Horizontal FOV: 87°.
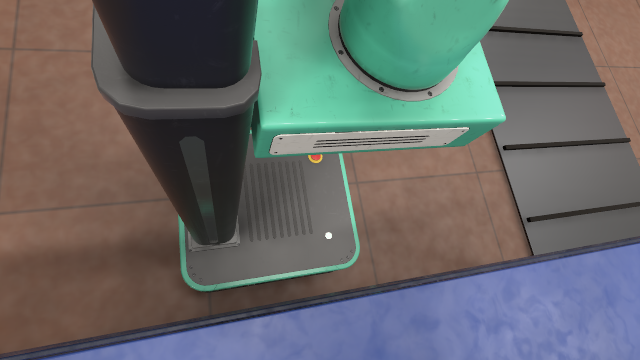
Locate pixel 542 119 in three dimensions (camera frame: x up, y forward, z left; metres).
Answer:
(0.314, 1.755, -1.155)

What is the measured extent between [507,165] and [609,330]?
4.107ft

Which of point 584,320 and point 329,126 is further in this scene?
point 584,320

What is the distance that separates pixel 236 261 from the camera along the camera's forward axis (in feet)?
3.060

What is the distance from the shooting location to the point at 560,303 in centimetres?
46.8

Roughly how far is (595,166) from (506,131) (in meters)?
0.541

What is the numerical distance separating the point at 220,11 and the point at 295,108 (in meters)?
0.146

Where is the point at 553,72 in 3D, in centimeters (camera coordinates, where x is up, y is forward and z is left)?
(60.2, 189.4, -130.8)

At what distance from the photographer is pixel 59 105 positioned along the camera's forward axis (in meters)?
1.183

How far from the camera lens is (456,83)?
39.0 cm

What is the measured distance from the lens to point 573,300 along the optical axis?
1.559 ft

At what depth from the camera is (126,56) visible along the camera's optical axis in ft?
0.698

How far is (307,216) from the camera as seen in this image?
102.3 centimetres

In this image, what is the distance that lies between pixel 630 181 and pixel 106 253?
2431 mm

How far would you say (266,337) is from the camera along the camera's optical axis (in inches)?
14.19

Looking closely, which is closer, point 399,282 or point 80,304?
point 399,282

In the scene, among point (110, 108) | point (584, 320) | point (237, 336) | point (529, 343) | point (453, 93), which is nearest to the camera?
point (237, 336)

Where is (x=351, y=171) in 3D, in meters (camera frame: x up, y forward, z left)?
(0.035, 1.397, -0.130)

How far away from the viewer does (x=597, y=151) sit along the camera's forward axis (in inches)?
70.34

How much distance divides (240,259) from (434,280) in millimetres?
605

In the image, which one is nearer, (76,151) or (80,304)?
(80,304)

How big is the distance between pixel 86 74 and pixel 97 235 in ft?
1.975

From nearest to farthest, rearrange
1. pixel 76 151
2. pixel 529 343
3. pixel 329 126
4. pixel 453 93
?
1. pixel 329 126
2. pixel 453 93
3. pixel 529 343
4. pixel 76 151
